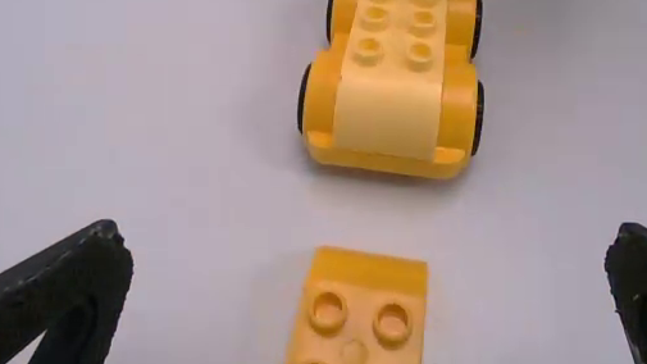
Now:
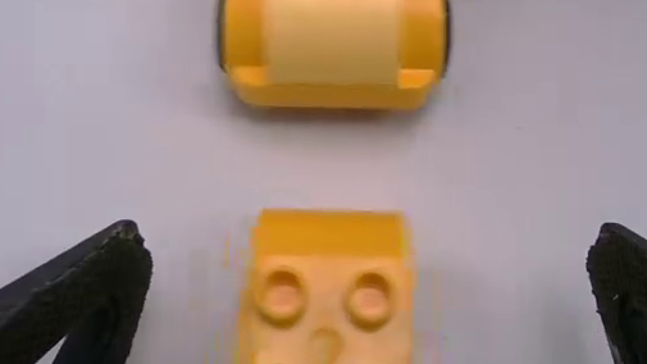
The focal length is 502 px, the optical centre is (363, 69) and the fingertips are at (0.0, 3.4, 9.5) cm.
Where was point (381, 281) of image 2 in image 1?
[403, 312]
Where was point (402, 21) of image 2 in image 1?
[441, 110]
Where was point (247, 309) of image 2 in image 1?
[301, 318]
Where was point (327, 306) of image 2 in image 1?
[359, 324]
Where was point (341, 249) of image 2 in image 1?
[375, 282]
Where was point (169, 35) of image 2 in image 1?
[262, 97]
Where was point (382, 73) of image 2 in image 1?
[421, 149]
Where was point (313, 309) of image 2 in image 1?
[348, 325]
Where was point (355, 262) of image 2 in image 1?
[385, 294]
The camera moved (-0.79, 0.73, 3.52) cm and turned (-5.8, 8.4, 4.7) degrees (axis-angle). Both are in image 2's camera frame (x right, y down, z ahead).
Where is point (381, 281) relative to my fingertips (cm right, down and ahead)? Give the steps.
Match in image 1: (403, 312)
Lens distortion: small
Corrected for the turn = (403, 312) rotated by (5.8, -8.4, -4.7) degrees = (346, 250)
Disparity in x = 346 − 381 = -35 px
Pixels from centre = 346 − 363 = -17 px
Depth = (focal length × move right − pixels from centre × move ahead) / disparity = (502 × (-0.79) − (-17) × 3.52) / (-35) = (-396.58 − (-59.84)) / (-35) = -336.74 / (-35) = 9.6 cm
Right of the camera = (x − centre x) × depth / focal length = (381 − 363) × 9.6 / 502 = 0.3 cm
Down from the camera = (y − centre y) × depth / focal length = (281 − 69) × 9.6 / 502 = 4.1 cm
Offset = (right, down, depth) − fingertips = (0.3, 4.1, 9.6) − (0.0, 3.4, 9.5) = (0.3, 0.7, 0.1) cm
Between the fingers? yes
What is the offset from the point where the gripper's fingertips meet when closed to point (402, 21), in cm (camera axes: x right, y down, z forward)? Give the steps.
Match in image 1: (441, 110)
Lens distortion: small
Corrected for the turn = (441, 110) rotated by (5.8, -8.4, -4.7) degrees = (368, 55)
Disparity in x = 368 − 402 = -34 px
Pixels from centre = 368 − 363 = 5 px
Depth = (focal length × move right − pixels from centre × move ahead) / disparity = (502 × (-0.79) − 5 × 3.52) / (-34) = (-396.58 − 17.6) / (-34) = -414.18 / (-34) = 12.2 cm
Right of the camera = (x − centre x) × depth / focal length = (402 − 363) × 12.2 / 502 = 0.9 cm
Down from the camera = (y − centre y) × depth / focal length = (21 − 69) × 12.2 / 502 = -1.2 cm
Offset = (right, down, depth) − fingertips = (0.9, -1.2, 12.2) − (0.0, 3.4, 9.5) = (0.9, -4.6, 2.7) cm
Between the fingers? no
